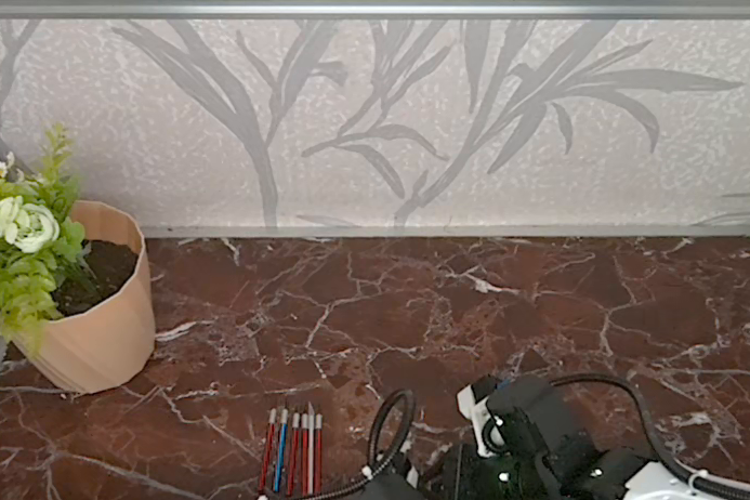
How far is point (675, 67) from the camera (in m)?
1.060
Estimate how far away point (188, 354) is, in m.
1.093
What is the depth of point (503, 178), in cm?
120.8
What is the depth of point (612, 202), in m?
1.240
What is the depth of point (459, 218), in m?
1.261
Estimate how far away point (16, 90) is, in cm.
107.3
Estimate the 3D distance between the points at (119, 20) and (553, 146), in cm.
61.9
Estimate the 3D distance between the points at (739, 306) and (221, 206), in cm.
78.5
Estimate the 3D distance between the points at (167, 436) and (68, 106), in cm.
47.5
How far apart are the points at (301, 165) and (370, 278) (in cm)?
19.8
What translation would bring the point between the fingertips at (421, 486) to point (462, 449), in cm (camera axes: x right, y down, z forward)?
3.5, -5.7, -8.9
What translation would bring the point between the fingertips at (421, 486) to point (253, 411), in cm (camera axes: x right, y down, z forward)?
-20.6, -6.1, 15.2
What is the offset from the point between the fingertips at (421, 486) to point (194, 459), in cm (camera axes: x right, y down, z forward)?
-27.5, -0.7, 11.5
